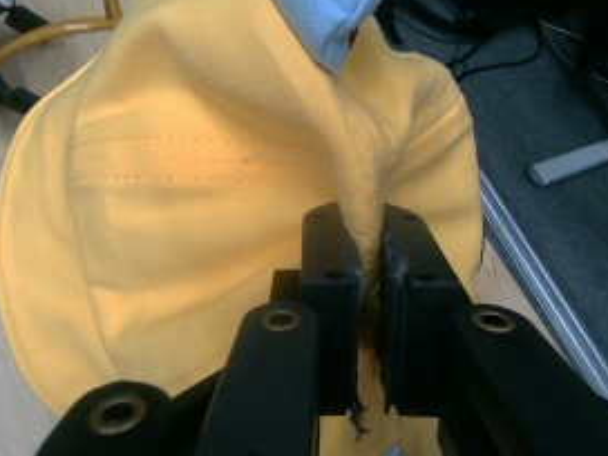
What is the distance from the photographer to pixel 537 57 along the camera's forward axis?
1.745 meters

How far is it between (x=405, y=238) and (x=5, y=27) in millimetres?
526

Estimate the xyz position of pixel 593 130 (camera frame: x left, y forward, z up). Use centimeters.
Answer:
(-99.9, 165.0, 33.6)

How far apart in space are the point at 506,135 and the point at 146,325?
5.181 feet

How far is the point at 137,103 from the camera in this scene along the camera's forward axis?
137 mm

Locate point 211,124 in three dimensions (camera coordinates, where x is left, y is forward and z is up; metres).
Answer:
(0.024, 0.128, 0.027)

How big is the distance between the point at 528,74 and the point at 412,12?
47.0cm

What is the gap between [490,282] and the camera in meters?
0.519

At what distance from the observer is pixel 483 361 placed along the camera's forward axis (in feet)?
0.208

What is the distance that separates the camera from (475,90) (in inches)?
62.31

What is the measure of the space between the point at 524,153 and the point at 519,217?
0.818ft

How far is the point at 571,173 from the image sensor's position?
1.491 metres

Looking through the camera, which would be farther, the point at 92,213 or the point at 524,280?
the point at 524,280

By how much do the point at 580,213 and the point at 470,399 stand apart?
5.306ft

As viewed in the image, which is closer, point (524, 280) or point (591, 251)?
point (524, 280)

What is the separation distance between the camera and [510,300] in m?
0.517

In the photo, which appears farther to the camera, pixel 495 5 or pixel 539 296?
pixel 495 5

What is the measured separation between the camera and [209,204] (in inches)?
5.20

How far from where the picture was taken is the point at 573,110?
1668mm

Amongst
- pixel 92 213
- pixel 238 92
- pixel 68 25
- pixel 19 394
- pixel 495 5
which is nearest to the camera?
pixel 238 92

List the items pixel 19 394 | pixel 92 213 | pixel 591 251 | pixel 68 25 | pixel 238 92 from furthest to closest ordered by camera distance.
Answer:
pixel 591 251
pixel 68 25
pixel 19 394
pixel 92 213
pixel 238 92

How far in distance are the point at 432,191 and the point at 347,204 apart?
5.9 cm

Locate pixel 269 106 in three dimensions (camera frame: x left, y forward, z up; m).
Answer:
(0.008, 0.107, 0.027)
